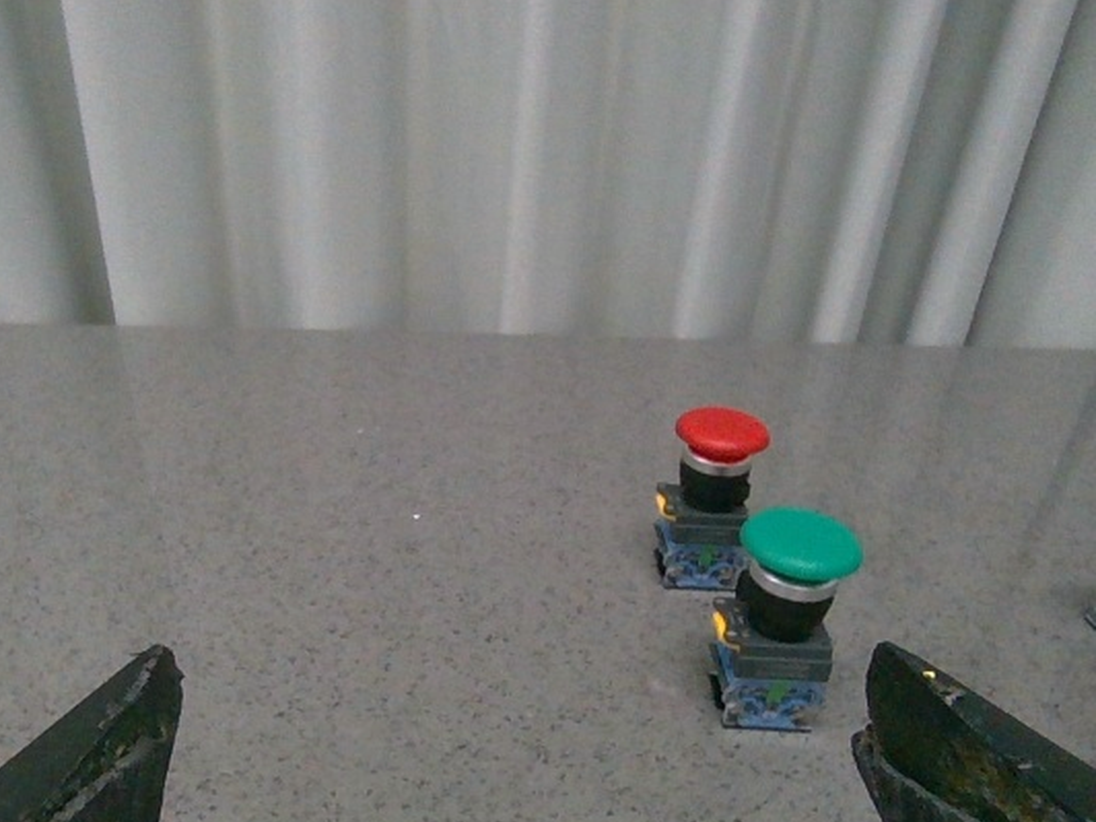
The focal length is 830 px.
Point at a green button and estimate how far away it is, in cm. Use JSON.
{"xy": [800, 544], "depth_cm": 26.6}
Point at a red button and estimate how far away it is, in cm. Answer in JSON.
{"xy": [722, 433], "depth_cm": 33.6}
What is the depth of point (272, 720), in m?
0.291
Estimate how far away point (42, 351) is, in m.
0.610
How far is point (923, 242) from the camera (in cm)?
64.6
